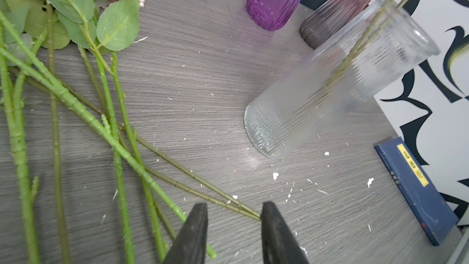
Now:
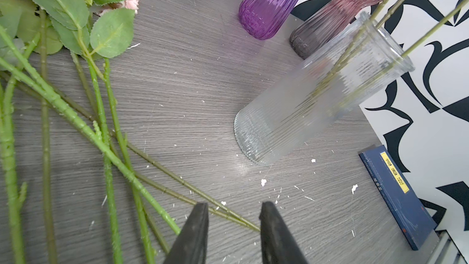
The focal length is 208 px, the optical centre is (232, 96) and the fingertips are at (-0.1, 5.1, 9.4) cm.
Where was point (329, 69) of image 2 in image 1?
[344, 56]
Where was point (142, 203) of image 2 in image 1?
[152, 197]
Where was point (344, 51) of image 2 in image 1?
[361, 35]
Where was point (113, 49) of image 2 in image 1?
[120, 42]
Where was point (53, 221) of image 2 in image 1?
[65, 215]
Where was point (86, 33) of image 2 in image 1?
[92, 26]
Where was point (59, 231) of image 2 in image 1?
[72, 224]
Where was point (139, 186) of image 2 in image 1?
[149, 180]
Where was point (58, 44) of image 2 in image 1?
[65, 39]
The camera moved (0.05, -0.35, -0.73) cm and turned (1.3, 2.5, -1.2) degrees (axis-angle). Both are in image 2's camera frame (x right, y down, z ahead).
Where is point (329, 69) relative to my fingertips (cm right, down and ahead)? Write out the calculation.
Same point in image 1: (344, 56)
Lens distortion: small
Corrected for the turn = (344, 56) rotated by (-1.3, -2.5, 1.2) degrees = (333, 64)
Parallax in y = 64 - 69 = -5 px, too small to triangulate
Depth ≈ 21.4 cm
Right of the camera ≈ 10.0 cm
Down from the camera ≈ -2.6 cm
Offset = (right, down, depth) - fingertips = (10.0, -2.6, 21.4) - (-0.1, 5.1, 9.4) = (10.1, -7.7, 12.0) cm
Would closing now pinch that exact spot? no
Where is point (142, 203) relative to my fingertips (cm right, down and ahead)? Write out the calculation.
Same point in image 1: (152, 197)
Lens distortion: small
Corrected for the turn = (152, 197) rotated by (-1.3, -2.5, 1.2) degrees = (138, 203)
Parallax in x = 138 - 142 = -4 px, too small to triangulate
Depth ≈ 18.0 cm
Right of the camera ≈ -7.9 cm
Down from the camera ≈ 8.7 cm
Offset = (right, down, depth) - fingertips = (-7.9, 8.7, 18.0) - (-0.1, 5.1, 9.4) = (-7.8, 3.6, 8.6) cm
Would closing now pinch that exact spot? no
